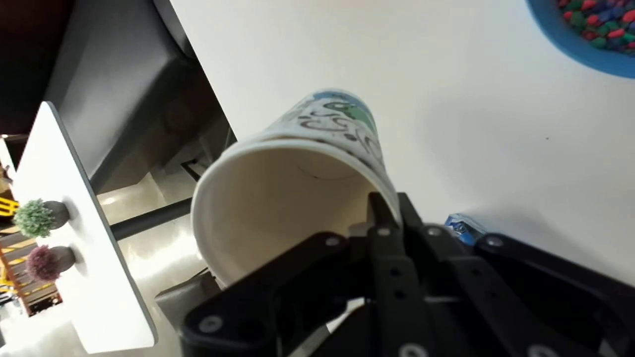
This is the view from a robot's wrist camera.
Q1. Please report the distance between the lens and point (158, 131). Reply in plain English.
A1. The range from the camera to point (158, 131) is 64.7 inches.

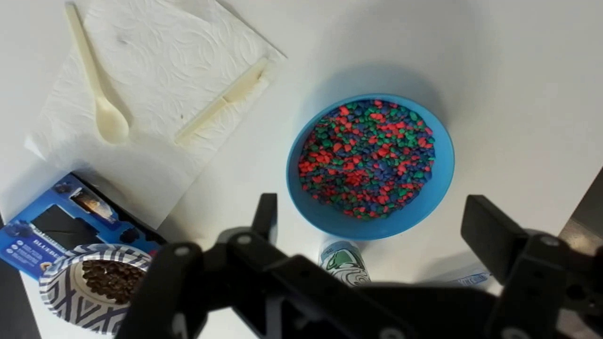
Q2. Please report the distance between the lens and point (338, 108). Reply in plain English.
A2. The range from the camera to point (338, 108) is 13.9 inches.

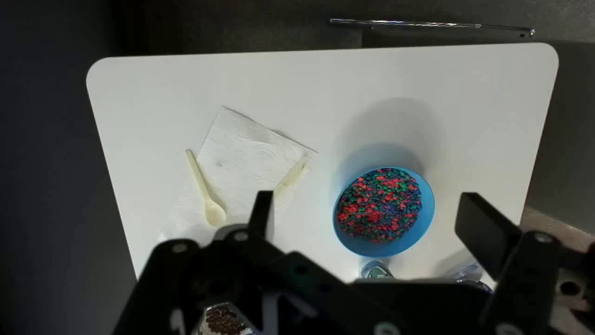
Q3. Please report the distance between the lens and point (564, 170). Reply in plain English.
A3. The range from the camera to point (564, 170) is 31.0 inches.

